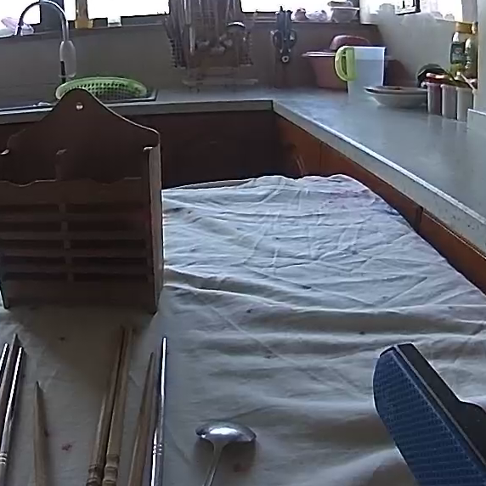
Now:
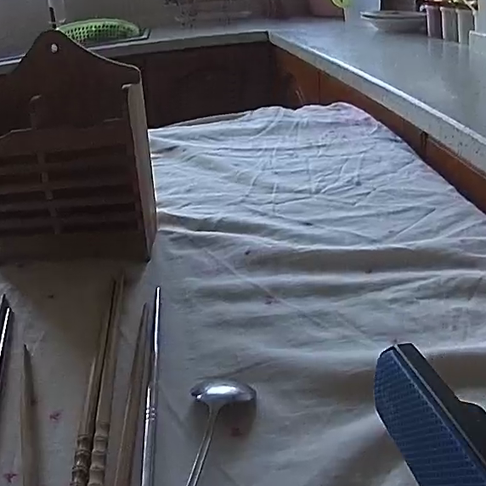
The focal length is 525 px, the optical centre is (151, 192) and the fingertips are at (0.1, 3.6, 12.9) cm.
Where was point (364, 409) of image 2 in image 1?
[357, 452]
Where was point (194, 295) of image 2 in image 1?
[199, 346]
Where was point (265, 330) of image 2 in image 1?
[265, 380]
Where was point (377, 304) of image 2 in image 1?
[369, 362]
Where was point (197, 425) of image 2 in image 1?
[202, 461]
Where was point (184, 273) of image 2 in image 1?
[189, 326]
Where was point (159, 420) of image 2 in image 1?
[165, 455]
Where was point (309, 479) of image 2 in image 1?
out of view
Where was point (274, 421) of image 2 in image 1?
[272, 461]
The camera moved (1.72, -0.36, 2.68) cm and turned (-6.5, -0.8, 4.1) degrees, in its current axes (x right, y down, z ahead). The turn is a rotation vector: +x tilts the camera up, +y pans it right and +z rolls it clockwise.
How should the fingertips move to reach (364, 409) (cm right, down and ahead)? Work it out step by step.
Match in image 1: (357, 452)
Lens distortion: too large to triangulate
Depth ≈ 23.3 cm
Right of the camera ≈ 10.8 cm
Down from the camera ≈ 10.9 cm
From the fingertips = (right, down, depth) - fingertips = (10.8, 10.9, 23.3) - (0.1, 3.6, 12.9) = (10.7, 7.3, 10.4) cm
Would closing now pinch that exact spot? no
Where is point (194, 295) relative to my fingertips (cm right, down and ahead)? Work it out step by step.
Match in image 1: (199, 346)
Lens distortion: small
Without the rotation = (199, 346) rotated by (6.5, 0.8, -4.1) degrees = (214, 279)
Disparity in x = 214 - 194 = 20 px
Pixels from centre = 214 - 151 = 63 px
Depth = (focal length · move right - pixels from centre · move ahead) / disparity = (525 · 1.72 - 63 · 2.68) / 20 = (903 - 168.84) / 20 = 734.16 / 20 = 36.7 cm
Right of the camera = (x - centre x) · depth / focal length = (194 - 151) · 36.7 / 525 = 3.0 cm
Down from the camera = (y - centre y) · depth / focal length = (295 - 192) · 36.7 / 525 = 7.2 cm
From the fingertips = (right, down, depth) - fingertips = (3.0, 7.2, 36.7) - (0.1, 3.6, 12.9) = (2.9, 3.6, 23.8) cm
Would closing now pinch that exact spot? no
